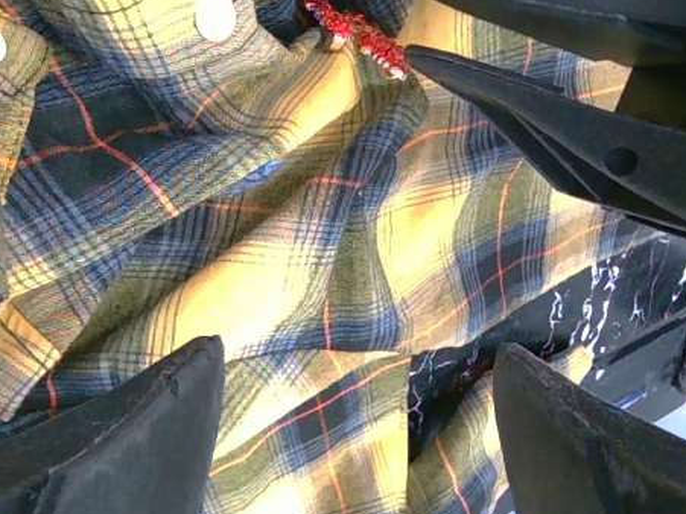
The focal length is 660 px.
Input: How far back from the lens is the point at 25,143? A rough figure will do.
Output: 18 cm
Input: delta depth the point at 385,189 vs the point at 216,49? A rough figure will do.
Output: 11 cm
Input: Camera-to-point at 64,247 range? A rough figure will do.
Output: 19 cm
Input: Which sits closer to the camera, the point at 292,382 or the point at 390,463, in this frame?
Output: the point at 292,382
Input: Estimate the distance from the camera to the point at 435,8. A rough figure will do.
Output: 28 cm
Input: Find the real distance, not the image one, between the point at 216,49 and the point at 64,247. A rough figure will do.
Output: 7 cm
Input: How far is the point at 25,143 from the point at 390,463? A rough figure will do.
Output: 29 cm
